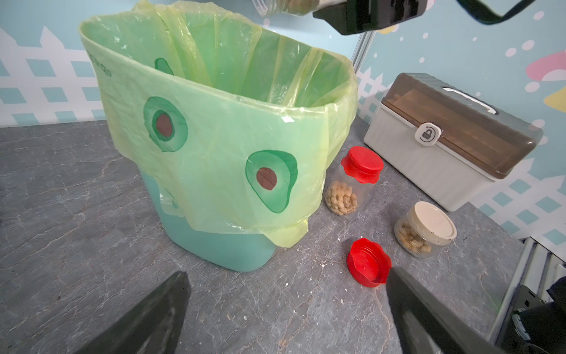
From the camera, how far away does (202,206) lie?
16.3 cm

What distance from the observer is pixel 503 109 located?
1.721ft

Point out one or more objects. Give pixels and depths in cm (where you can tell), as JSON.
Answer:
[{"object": "bin", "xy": [214, 245]}, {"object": "green bag", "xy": [214, 92], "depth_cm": 11.3}]

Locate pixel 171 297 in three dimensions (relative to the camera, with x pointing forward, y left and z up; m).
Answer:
(0.082, 0.047, -0.049)

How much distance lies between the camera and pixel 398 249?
397mm

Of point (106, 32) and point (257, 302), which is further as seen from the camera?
point (257, 302)

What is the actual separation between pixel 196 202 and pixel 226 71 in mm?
207

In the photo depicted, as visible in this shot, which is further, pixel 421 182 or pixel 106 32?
pixel 421 182

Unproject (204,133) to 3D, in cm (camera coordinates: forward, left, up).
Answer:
(12.7, 5.2, 2.3)

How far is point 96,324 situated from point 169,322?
9.53 inches

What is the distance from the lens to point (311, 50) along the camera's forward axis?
270 millimetres

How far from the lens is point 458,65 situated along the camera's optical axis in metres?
0.578

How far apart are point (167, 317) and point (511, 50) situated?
2.662 ft

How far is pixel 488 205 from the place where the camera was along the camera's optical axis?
1.910 feet

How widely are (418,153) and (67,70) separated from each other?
826 mm

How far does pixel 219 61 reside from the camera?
11.02 inches

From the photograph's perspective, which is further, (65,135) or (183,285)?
(65,135)

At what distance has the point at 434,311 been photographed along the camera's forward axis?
0.222 ft
